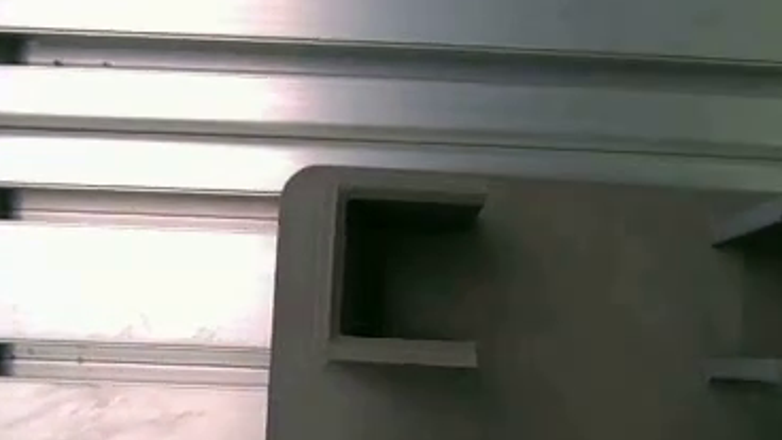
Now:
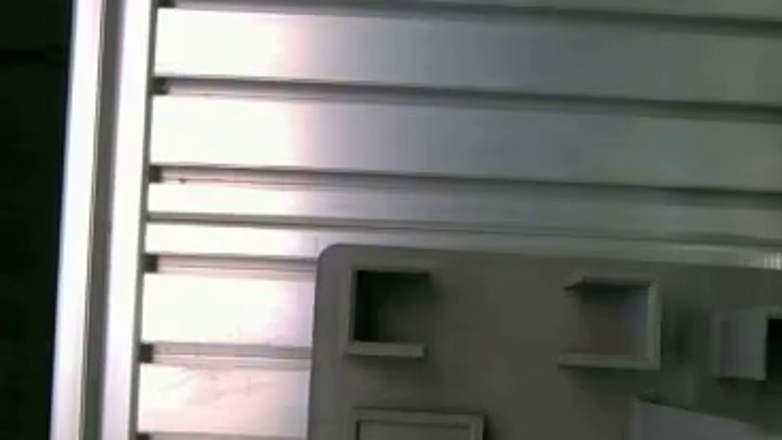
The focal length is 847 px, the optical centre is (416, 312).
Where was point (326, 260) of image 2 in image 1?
[295, 190]
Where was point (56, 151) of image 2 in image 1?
hidden
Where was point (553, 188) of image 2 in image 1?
[690, 73]
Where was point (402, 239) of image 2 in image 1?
[430, 160]
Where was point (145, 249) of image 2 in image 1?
out of view
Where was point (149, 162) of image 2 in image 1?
out of view
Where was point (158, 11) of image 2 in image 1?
out of view
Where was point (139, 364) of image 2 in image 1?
out of view
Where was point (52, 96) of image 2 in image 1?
hidden
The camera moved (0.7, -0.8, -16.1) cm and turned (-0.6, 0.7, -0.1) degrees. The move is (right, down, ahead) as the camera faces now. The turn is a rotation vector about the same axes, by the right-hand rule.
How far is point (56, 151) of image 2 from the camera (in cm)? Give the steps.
In image 1: hidden, so can't triangulate
Depth by eye: about 119.0 cm
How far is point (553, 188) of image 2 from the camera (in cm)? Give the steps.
In image 1: (690, 73)
Lens distortion: small
Without the rotation = (690, 73) rotated by (0.6, -0.7, 0.1) degrees = (680, 65)
Shift in x = 680 - 553 = 127 px
Pixels from centre = 680 - 416 = 264 px
Depth = (focal length * move right - pixels from centre * move ahead) / shift = (847 * 0.7 - 264 * (-16.1)) / 127 = (592.9 - (-4250.4)) / 127 = 4843.3 / 127 = 38.1 cm
